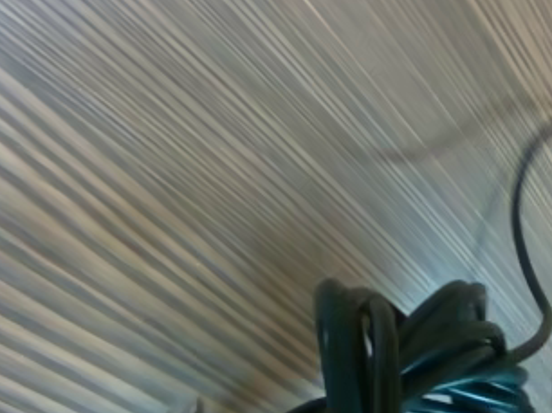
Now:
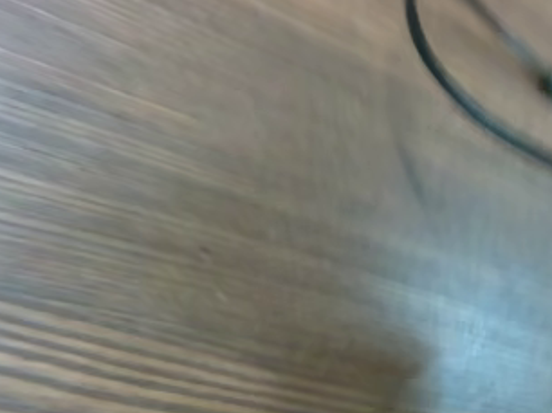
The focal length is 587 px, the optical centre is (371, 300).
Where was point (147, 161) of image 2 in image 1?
[260, 36]
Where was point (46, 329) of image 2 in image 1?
[80, 158]
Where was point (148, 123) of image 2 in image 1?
out of view
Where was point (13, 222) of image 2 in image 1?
[99, 30]
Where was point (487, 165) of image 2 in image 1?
out of view
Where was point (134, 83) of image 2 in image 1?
out of view
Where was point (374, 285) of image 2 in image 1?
[406, 265]
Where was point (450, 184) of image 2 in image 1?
[513, 202]
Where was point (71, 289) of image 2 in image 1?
[125, 129]
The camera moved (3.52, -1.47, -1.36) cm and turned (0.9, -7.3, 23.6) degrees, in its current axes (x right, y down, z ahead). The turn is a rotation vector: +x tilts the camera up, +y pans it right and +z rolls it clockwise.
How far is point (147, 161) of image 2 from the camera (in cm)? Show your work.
Same point in image 1: (260, 36)
Lens distortion: small
With the camera's turn undone = (260, 36) rotated by (-0.9, 7.3, -23.6) degrees = (244, 103)
Shift in x = 244 - 147 = 97 px
Pixels from centre = 244 - 371 = -127 px
Depth = (focal length × move right - pixels from centre × move ahead) / shift = (587 × 3.52 - (-127) × (-1.36)) / 97 = (2066.24 - 172.72) / 97 = 1893.52 / 97 = 19.5 cm
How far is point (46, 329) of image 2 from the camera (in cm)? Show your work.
Same point in image 1: (80, 158)
Lens distortion: small
With the camera's turn undone = (80, 158) rotated by (-0.9, 7.3, -23.6) degrees = (139, 281)
Shift in x = 139 - 46 = 93 px
Pixels from centre = 139 - 371 = -232 px
Depth = (focal length × move right - pixels from centre × move ahead) / shift = (587 × 3.52 - (-232) × (-1.36)) / 93 = (2066.24 - 315.52) / 93 = 1750.72 / 93 = 18.8 cm
